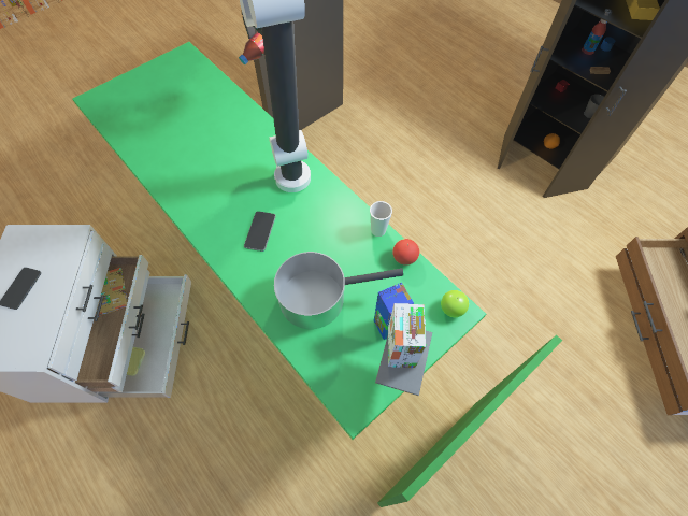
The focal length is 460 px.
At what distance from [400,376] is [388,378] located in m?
0.030

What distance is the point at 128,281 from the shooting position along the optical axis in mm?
1950

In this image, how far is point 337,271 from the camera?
53.95 inches

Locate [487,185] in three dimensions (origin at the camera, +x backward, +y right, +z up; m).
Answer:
(-2.452, 0.760, 0.384)

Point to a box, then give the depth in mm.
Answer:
(406, 335), 1021 mm

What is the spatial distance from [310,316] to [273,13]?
73.5cm

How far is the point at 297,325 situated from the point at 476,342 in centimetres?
100.4

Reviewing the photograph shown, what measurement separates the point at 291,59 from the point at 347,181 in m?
1.374

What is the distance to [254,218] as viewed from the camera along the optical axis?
1539mm

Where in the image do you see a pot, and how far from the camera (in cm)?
(316, 288), 141.9 cm

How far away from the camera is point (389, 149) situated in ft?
8.431

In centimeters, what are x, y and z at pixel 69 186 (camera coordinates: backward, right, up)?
(-243.7, -144.6, 37.6)

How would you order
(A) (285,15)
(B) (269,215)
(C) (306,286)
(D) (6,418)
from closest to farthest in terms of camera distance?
1. (A) (285,15)
2. (C) (306,286)
3. (B) (269,215)
4. (D) (6,418)

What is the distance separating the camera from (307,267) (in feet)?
4.676

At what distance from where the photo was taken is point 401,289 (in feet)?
3.941

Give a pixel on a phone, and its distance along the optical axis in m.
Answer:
(259,231), 1.514 m

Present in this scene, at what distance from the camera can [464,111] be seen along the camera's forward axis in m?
2.718

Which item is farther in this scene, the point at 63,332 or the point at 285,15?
the point at 63,332

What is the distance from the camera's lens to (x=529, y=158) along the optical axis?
2543 mm

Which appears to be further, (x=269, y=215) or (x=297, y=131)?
(x=269, y=215)

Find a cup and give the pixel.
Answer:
(380, 212)
